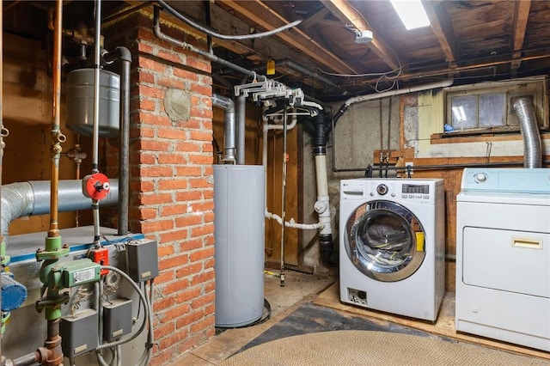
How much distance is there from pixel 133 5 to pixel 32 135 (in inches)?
42.8

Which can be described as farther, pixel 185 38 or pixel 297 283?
pixel 297 283

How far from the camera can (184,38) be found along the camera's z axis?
6.59 ft

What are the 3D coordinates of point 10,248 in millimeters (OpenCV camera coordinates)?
(-996, 248, 1249)

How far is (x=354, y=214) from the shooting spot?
275 cm

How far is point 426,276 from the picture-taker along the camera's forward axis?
246 cm

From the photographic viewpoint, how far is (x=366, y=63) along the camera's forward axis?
304 centimetres

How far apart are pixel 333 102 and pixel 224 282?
2.34 metres

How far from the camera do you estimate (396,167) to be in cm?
333

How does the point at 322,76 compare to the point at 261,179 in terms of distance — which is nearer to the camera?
the point at 261,179

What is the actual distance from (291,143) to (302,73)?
1.09m

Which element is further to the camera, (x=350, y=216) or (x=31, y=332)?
(x=350, y=216)

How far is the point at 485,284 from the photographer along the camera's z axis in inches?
88.0

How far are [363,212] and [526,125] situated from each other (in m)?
1.48

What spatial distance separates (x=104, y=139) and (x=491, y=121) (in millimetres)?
3171

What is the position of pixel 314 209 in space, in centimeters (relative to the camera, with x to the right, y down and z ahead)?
(44, 30, 374)

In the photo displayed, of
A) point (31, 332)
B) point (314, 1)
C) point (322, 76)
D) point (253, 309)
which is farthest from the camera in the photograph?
point (322, 76)

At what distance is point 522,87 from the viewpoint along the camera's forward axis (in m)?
2.86

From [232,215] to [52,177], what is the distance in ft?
4.15

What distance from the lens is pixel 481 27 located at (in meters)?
2.34

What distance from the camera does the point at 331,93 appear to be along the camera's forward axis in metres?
3.66

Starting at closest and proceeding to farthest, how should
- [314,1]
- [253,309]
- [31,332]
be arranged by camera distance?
1. [31,332]
2. [314,1]
3. [253,309]

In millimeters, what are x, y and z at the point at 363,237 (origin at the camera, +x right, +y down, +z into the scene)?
(769, 472, 2863)
